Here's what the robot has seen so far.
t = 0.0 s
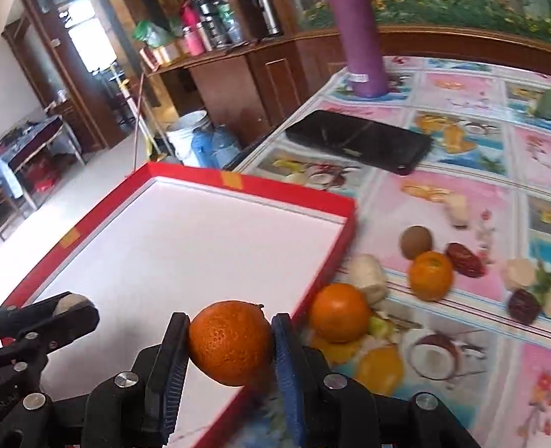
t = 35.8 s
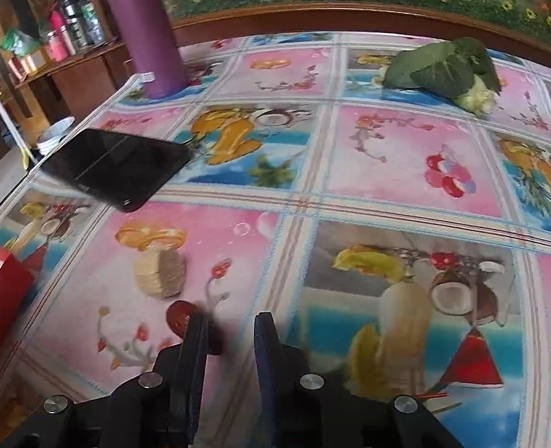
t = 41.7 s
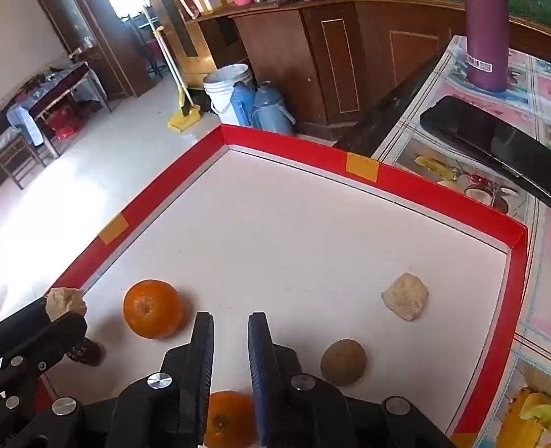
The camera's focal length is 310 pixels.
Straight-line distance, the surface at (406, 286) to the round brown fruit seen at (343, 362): 5.2 centimetres.
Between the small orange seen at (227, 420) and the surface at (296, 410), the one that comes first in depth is the surface at (296, 410).
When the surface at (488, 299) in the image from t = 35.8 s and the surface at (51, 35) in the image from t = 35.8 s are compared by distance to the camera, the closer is the surface at (488, 299) in the image from t = 35.8 s.
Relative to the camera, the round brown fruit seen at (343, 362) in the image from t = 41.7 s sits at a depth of 13.0 centimetres.
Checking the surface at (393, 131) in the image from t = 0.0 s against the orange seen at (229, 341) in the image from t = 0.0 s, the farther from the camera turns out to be the surface at (393, 131) in the image from t = 0.0 s.
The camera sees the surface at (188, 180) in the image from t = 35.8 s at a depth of 22.1 centimetres.
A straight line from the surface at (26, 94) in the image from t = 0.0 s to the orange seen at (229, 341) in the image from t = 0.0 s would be 537.8 centimetres long.
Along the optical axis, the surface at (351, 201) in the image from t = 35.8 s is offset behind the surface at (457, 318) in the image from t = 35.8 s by 6.0 centimetres.
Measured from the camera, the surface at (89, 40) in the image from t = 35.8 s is 118.3 centimetres away.
